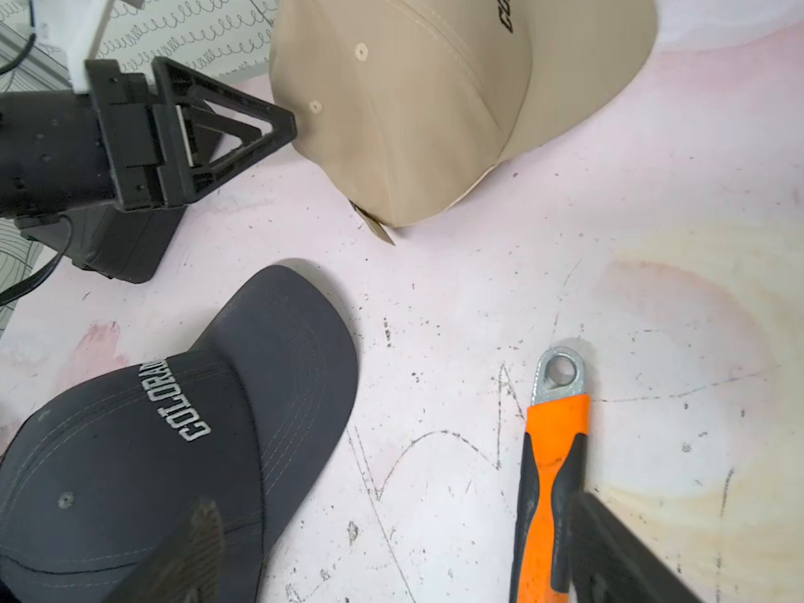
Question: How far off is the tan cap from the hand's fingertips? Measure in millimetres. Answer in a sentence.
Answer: The distance separating the tan cap from the fingertips is 205mm.

